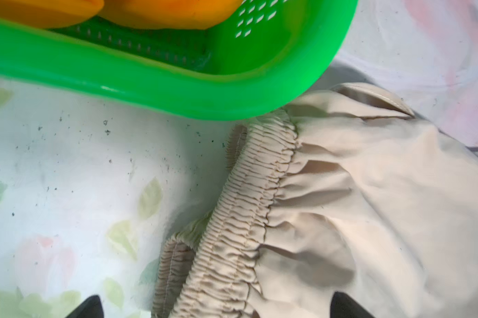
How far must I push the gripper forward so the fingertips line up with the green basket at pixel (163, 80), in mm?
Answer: It's 28 mm.
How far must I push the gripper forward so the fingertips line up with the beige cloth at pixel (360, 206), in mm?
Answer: It's 72 mm.
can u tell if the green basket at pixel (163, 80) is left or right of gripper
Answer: I'm going with left.
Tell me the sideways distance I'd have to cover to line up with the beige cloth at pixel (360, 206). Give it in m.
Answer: Roughly 0.10 m right.
